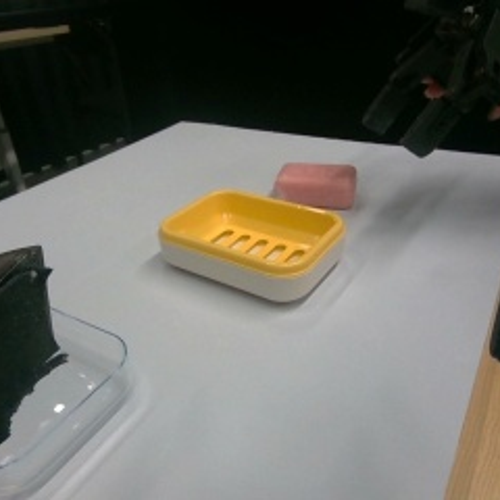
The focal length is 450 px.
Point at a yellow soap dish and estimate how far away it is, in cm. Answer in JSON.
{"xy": [257, 242], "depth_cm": 37.4}
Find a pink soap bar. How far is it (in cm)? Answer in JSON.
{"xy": [315, 184], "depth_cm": 43.0}
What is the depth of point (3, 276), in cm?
7.9
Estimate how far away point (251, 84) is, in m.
1.310
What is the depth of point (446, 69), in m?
0.363
